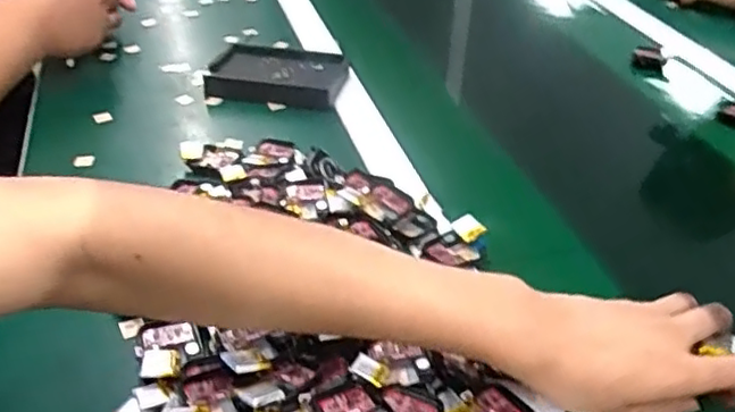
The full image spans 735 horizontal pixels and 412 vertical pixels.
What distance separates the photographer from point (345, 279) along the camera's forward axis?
1.129 ft

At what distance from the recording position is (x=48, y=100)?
28.50 inches

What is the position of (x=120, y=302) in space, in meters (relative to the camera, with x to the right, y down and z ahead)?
(-0.117, 0.046, 0.337)

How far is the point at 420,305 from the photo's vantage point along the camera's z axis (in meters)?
0.356

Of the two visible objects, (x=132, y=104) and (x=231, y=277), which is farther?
(x=132, y=104)

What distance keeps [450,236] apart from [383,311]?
0.201 m

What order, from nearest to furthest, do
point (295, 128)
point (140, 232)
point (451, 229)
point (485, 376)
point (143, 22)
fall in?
point (140, 232) < point (485, 376) < point (451, 229) < point (295, 128) < point (143, 22)

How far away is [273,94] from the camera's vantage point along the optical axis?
2.383 ft

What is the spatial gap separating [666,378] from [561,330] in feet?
0.195

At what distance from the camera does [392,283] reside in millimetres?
353

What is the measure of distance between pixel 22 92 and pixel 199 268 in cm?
48.5

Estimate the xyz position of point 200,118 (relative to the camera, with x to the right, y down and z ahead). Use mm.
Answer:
(-164, -84, 706)

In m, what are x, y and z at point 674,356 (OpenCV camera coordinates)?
(0.166, 0.082, 0.384)

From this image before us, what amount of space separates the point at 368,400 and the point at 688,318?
0.191 metres

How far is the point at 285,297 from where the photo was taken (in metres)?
0.345

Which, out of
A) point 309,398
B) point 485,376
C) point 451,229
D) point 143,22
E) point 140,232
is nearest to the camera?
point 140,232

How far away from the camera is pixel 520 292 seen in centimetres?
38.8

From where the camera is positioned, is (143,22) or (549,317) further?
(143,22)

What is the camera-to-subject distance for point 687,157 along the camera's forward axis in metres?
1.306

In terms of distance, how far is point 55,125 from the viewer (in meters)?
0.714

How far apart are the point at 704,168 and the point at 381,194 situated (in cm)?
93.7

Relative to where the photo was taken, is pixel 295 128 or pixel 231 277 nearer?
pixel 231 277

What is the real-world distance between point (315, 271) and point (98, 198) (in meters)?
0.105
